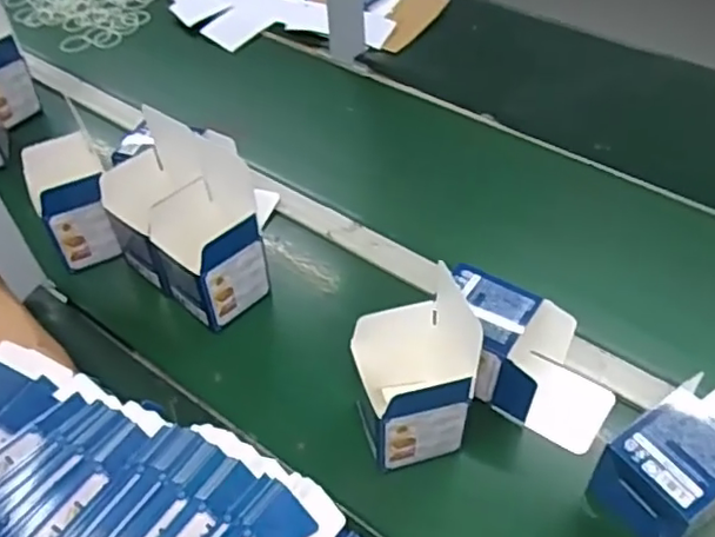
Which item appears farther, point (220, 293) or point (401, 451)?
point (220, 293)

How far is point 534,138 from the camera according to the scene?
0.916m

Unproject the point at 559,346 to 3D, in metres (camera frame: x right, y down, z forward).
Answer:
(0.193, 0.075, 0.672)

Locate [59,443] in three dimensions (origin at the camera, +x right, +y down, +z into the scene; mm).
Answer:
(-222, 130, 520)

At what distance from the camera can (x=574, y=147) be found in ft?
2.954

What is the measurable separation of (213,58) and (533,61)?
46.7 cm

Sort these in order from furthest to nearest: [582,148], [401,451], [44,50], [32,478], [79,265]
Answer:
[44,50] → [582,148] → [79,265] → [401,451] → [32,478]

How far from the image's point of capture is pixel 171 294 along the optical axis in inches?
30.19

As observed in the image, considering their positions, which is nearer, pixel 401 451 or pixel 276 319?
pixel 401 451

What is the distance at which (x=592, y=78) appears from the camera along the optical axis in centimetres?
94.1

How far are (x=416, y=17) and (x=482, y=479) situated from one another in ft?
2.388

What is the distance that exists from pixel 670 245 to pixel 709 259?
4.2 cm

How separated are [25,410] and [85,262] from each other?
11.74 inches

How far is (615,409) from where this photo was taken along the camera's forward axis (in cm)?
66.4

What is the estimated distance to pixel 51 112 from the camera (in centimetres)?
101.7

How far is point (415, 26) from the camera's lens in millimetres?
1074

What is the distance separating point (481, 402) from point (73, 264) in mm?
470

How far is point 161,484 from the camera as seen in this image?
0.502m

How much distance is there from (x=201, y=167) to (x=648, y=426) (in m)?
0.478

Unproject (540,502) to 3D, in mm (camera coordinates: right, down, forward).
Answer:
(165, 211, 633)

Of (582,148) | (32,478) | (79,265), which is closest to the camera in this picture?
(32,478)

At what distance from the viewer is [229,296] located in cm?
72.9

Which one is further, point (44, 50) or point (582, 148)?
point (44, 50)
